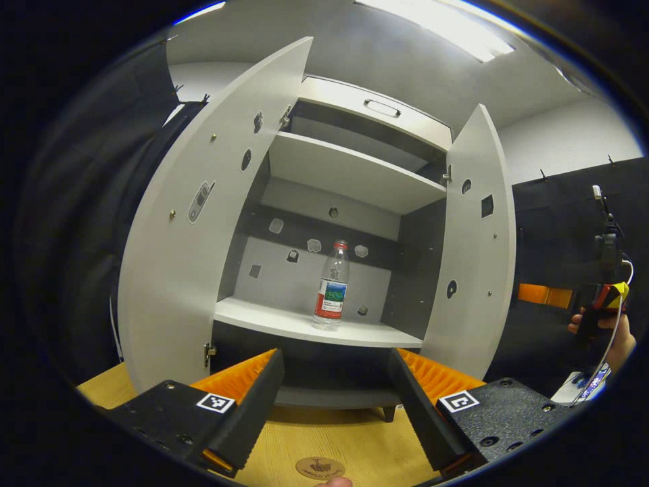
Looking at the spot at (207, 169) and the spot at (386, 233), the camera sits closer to the spot at (207, 169).
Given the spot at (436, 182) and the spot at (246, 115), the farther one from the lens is the spot at (436, 182).
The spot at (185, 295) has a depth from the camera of 0.219 metres.
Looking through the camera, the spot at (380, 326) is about 0.587 metres away.
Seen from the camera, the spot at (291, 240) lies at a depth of 0.651 metres.
